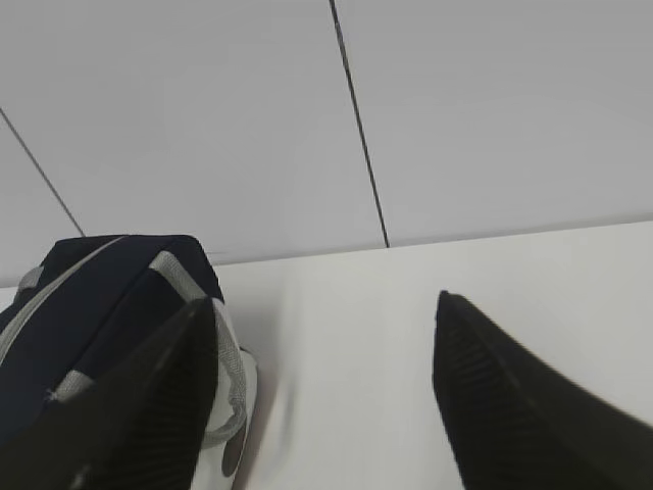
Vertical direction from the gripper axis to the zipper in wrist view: Down
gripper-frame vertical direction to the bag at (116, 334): Down
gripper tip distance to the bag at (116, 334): 9.4 in
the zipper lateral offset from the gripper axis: 7.7 in left
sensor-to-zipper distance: 12.5 in
